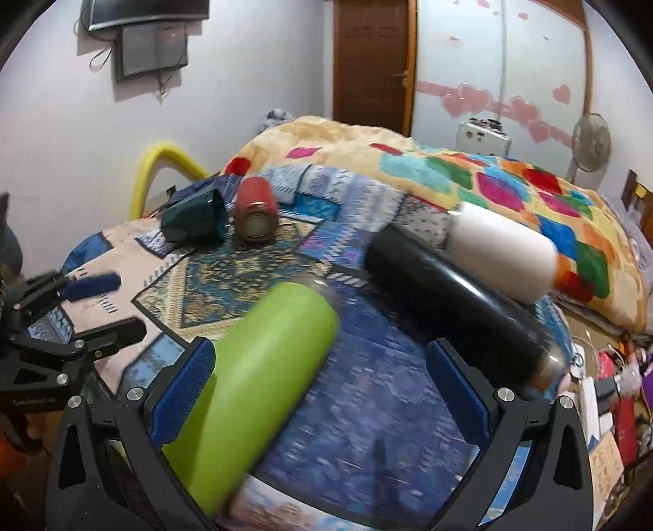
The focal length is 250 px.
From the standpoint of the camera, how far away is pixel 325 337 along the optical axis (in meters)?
0.165

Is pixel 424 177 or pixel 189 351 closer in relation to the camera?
pixel 189 351

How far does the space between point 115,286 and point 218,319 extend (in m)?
0.103

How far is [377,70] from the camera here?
6.306 feet

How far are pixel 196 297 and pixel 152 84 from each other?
129.3cm

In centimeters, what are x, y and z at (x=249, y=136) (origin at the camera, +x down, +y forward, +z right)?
(-97.7, 159.6, -50.4)

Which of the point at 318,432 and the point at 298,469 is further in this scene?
the point at 318,432

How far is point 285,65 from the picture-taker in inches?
62.05

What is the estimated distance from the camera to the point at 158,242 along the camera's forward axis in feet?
1.067

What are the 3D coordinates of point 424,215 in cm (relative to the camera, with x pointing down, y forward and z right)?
(-11.6, 48.1, 21.8)

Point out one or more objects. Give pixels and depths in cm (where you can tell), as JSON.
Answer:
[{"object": "fan", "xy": [590, 143]}, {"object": "lime green cup", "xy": [261, 380], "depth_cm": 12.4}, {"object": "black cup", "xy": [457, 306], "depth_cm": 16.9}, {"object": "white cup", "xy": [502, 249], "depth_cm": 20.4}, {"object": "dark green cup", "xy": [196, 223], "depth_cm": 28.6}, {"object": "yellow tube", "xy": [161, 150], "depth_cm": 99.4}]

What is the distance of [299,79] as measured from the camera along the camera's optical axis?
6.031 feet

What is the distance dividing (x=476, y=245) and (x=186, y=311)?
0.983 ft

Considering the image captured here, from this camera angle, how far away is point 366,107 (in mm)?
2249

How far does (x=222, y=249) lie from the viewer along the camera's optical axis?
0.310m

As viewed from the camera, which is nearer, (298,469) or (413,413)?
(298,469)

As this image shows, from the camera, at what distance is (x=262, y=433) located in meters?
0.112

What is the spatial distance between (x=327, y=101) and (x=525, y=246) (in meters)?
2.866
